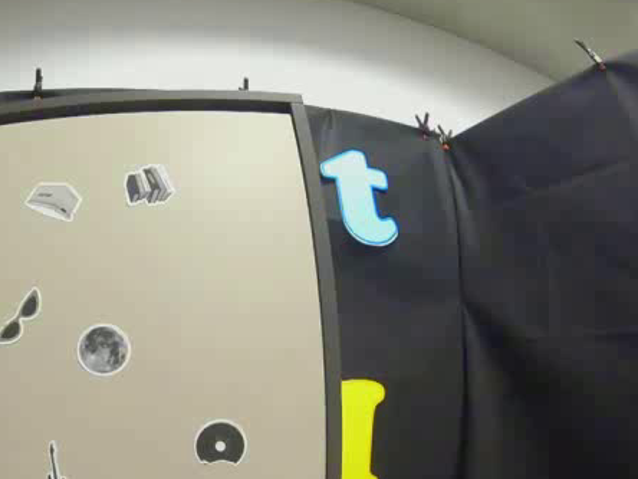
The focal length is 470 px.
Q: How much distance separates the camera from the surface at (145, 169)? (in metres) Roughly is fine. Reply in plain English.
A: The surface at (145, 169) is at a depth of 0.41 meters.
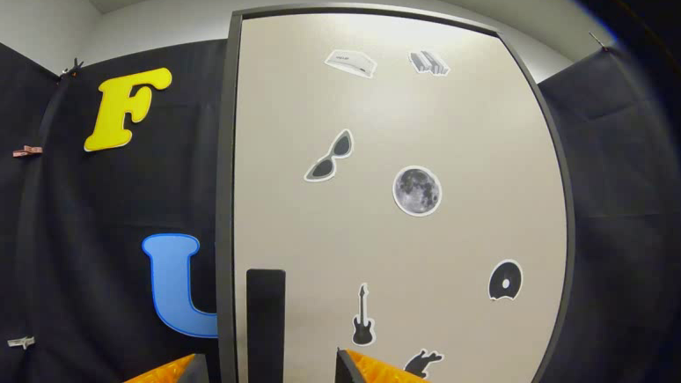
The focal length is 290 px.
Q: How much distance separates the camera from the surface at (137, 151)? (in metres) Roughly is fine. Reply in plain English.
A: The surface at (137, 151) is at a depth of 0.64 meters.
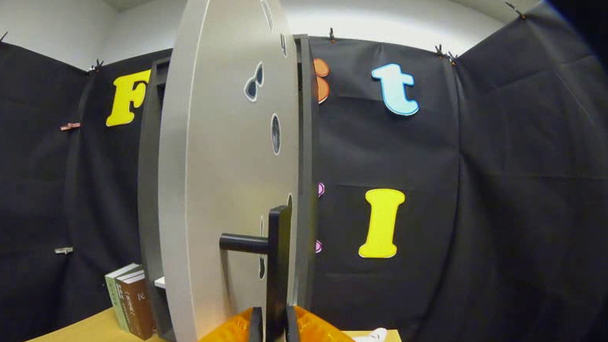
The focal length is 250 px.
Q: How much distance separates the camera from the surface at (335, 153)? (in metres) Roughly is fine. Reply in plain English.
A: The surface at (335, 153) is at a depth of 0.92 meters.
